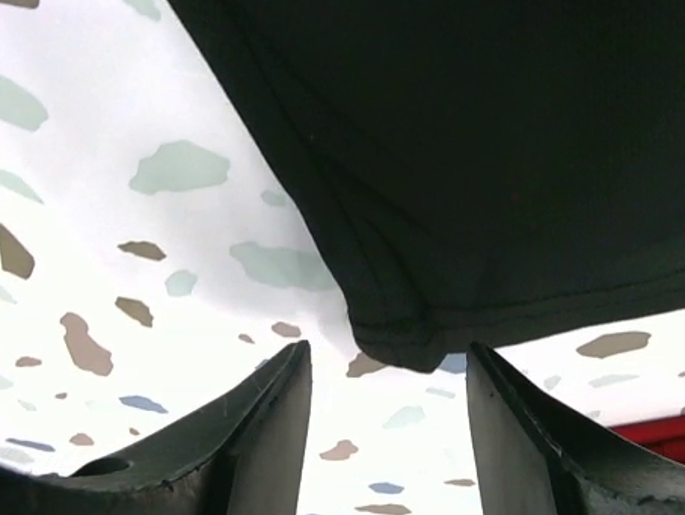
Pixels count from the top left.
Query: Which sits further from the lens, the spot at (346,446) or the spot at (575,302)?
Result: the spot at (346,446)
Query: what depth is the spot at (70,80) at
Report lengths in centimeters.
Result: 11.2 cm
Query: Please give distance of the spot at (604,37) from the spot at (70,80). Report lengths in centimeters.
Result: 9.5 cm
Query: Is it the case that the spot at (684,185) lies farther from the camera than the spot at (604,37)? Answer yes or no.
Result: yes
Query: Could you work out the distance between the spot at (575,302) and the spot at (592,180), in centimeters?
Result: 4.2 cm
Query: Q: distance between the spot at (684,185) and the spot at (346,446), in centimeters?
Result: 14.9 cm
Query: Range to the spot at (592,180), in centimeters?
Result: 12.3 cm
